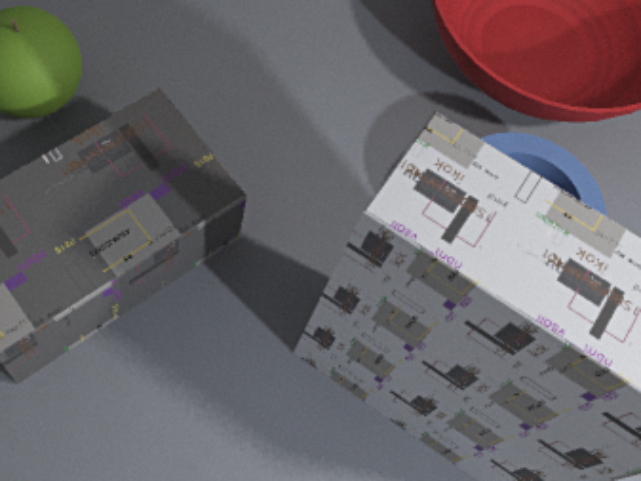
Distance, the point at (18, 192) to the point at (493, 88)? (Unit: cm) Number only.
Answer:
30.9
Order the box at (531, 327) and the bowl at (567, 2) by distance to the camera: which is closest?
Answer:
box
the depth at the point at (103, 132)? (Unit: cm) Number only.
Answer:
48.5
